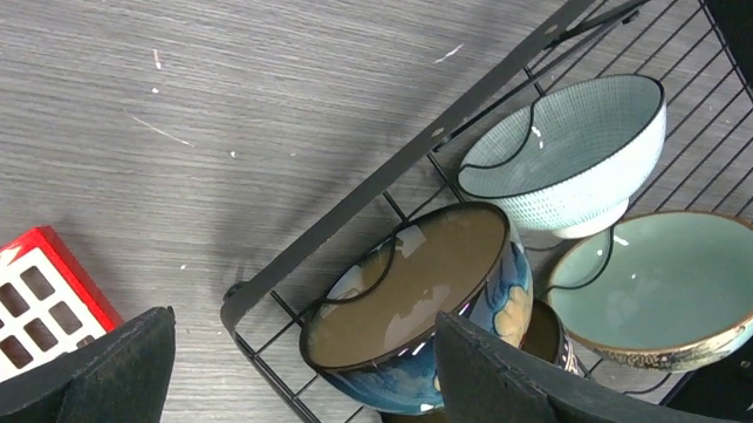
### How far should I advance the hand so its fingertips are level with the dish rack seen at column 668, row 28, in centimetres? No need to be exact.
Approximately 29 centimetres.

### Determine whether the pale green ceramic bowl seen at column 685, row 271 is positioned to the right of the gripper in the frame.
Yes.

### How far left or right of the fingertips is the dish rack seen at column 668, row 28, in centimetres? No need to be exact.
Right: 27 centimetres.

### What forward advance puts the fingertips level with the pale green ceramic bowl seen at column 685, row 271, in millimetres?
Approximately 111 millimetres.

